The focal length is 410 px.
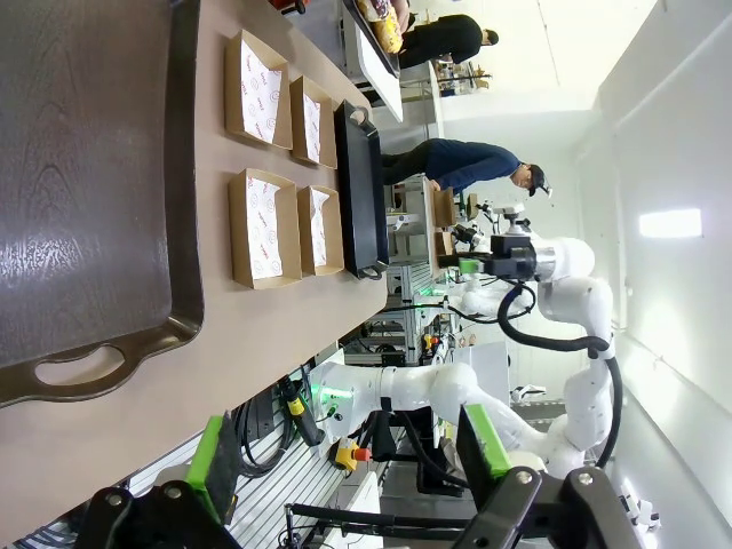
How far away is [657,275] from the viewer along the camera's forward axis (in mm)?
2695

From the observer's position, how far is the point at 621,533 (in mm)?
66

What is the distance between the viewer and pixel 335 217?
31.94 inches

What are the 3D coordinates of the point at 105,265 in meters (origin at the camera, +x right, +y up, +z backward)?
(-0.206, 0.014, -0.296)

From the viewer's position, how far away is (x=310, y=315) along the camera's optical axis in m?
0.699

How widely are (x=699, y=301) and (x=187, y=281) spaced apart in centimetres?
288.0

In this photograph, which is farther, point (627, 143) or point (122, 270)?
point (627, 143)

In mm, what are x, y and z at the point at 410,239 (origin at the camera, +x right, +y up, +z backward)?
(337, 284, -2697)

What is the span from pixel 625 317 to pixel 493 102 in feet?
8.349

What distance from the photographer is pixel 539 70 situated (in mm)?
3703

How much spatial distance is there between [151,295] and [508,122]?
4.396 m

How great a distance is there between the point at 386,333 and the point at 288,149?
6.980ft

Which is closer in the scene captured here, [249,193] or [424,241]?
[249,193]

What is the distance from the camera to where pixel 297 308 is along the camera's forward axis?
0.656 m

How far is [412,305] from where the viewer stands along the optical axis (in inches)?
95.28

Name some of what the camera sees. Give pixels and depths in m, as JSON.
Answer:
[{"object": "brown tray", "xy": [184, 287], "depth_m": 0.377}]

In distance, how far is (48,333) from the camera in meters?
0.238

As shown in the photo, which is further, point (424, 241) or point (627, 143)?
point (627, 143)
